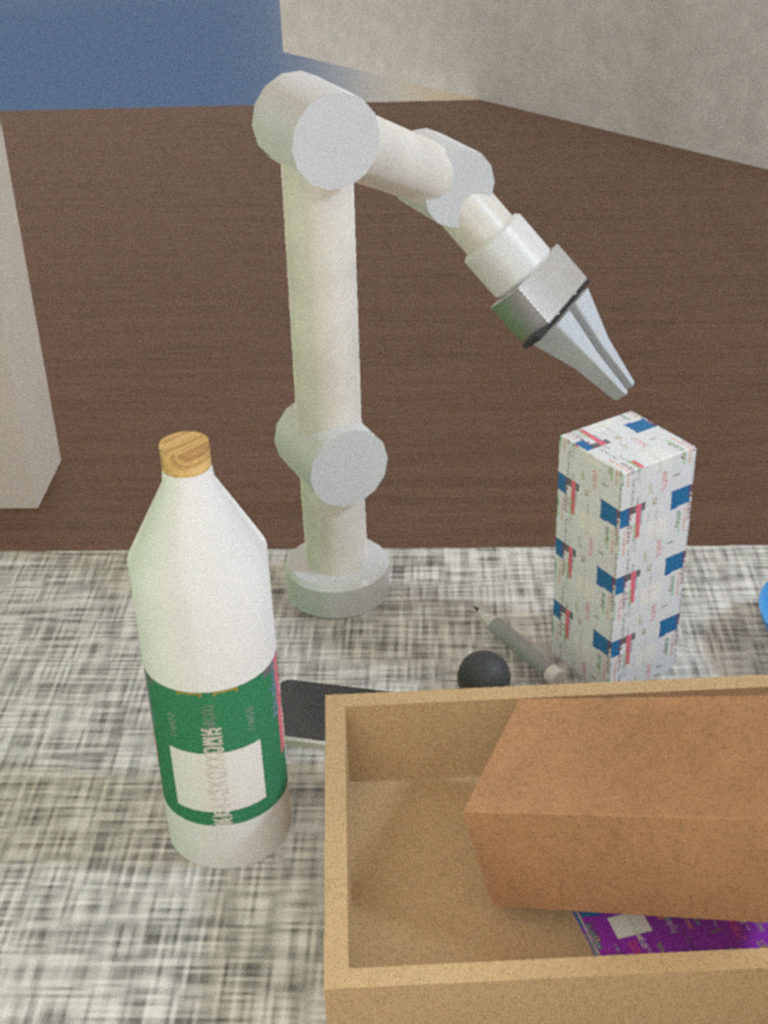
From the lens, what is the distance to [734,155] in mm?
4405

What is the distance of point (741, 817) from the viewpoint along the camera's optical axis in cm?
78.4

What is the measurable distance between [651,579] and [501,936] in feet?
1.01

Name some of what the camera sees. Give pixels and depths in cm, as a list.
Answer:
- ball [483, 671]: 106.0 cm
- box [620, 548]: 101.5 cm

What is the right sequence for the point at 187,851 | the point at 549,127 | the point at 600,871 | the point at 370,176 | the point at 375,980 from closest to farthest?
the point at 375,980, the point at 600,871, the point at 187,851, the point at 370,176, the point at 549,127

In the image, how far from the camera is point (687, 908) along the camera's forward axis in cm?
83.2

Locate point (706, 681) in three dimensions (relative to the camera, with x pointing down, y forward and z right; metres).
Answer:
(0.122, 0.982, 0.233)

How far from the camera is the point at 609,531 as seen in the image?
3.333 feet

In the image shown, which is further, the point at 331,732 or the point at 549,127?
the point at 549,127

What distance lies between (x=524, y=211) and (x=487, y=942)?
3414mm

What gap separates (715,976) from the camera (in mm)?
766

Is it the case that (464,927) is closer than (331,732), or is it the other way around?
(464,927)

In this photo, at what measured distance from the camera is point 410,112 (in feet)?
16.55

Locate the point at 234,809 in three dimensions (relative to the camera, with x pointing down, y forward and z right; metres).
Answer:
(0.200, 0.916, -0.101)

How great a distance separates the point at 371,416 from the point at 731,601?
1814 mm

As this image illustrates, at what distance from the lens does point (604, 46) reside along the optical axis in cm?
463.6

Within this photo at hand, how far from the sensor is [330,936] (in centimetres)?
79.3

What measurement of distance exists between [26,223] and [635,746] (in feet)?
11.88
